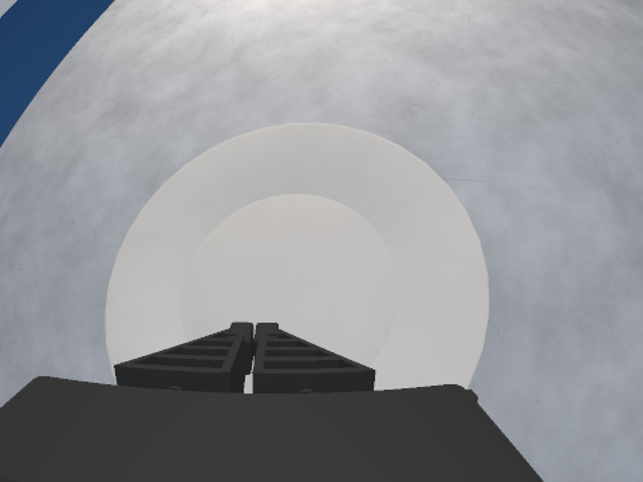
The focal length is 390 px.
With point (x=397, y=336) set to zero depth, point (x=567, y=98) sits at 65 mm.
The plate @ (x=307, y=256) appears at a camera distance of 263 mm.
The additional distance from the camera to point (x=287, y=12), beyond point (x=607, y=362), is 199 mm.
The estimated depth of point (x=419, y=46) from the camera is 345 mm.
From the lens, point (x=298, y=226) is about 274 mm away.
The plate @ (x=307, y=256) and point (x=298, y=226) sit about 24 mm from each other.
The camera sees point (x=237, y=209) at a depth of 288 mm.
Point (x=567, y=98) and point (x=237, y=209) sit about 310 mm from each other.
